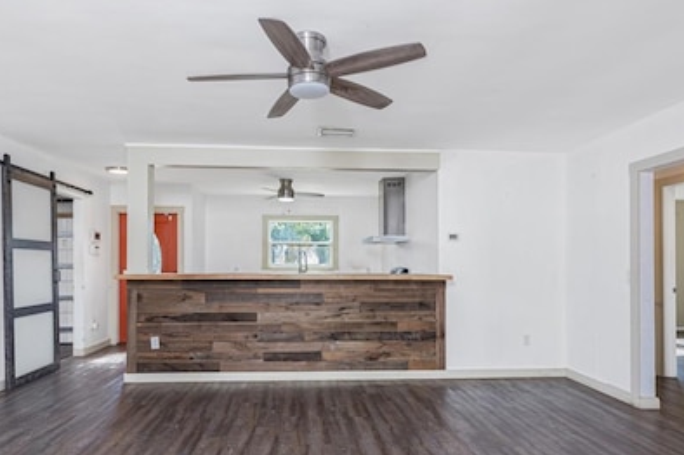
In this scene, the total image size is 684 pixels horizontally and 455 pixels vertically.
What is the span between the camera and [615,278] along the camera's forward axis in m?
4.36

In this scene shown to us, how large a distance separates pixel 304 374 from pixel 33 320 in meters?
2.90

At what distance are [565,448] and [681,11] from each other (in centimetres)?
260

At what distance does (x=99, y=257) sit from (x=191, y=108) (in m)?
3.66

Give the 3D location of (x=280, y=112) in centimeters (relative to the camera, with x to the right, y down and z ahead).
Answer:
(-39, -71, 289)

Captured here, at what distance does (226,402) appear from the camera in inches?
158

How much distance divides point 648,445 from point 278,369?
3.19 m

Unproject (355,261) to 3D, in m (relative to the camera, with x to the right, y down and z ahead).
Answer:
(0.20, 0.60, 8.04)

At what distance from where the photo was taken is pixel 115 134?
14.4ft

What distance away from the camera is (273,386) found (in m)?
4.57

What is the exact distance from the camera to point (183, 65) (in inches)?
111

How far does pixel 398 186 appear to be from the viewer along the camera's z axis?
6.27 m

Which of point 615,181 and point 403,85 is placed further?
point 615,181

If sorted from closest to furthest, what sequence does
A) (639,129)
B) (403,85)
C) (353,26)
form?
(353,26) < (403,85) < (639,129)

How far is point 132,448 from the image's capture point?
2.94 meters

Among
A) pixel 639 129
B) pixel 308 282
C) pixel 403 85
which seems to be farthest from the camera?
pixel 308 282

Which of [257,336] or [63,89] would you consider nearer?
[63,89]

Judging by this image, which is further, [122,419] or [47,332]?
[47,332]

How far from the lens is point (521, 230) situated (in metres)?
5.19

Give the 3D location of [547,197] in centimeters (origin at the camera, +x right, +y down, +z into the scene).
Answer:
(225, -32, 524)

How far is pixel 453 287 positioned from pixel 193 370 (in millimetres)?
2898

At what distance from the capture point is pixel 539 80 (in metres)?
3.16

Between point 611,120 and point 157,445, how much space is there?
4.38 m
